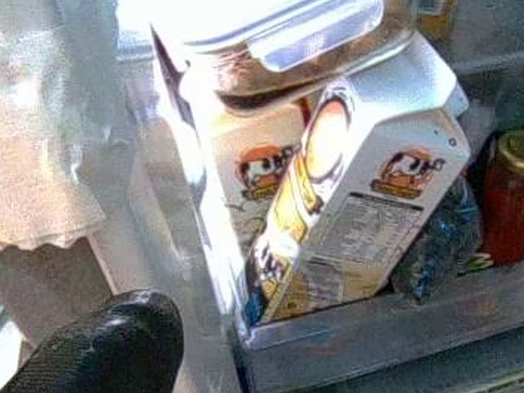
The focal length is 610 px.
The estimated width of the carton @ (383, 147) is 9.0cm.
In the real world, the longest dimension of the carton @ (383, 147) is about 17.7cm.
